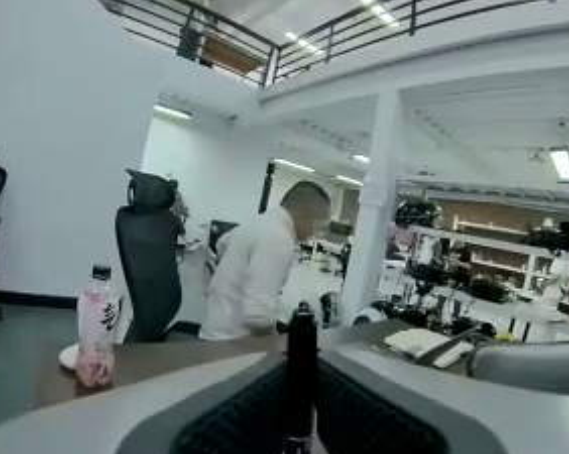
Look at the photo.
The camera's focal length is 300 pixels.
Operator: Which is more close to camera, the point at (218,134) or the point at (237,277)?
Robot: The point at (237,277).
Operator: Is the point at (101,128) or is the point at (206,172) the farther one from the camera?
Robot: The point at (206,172).
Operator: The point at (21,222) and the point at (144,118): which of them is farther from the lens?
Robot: The point at (144,118).
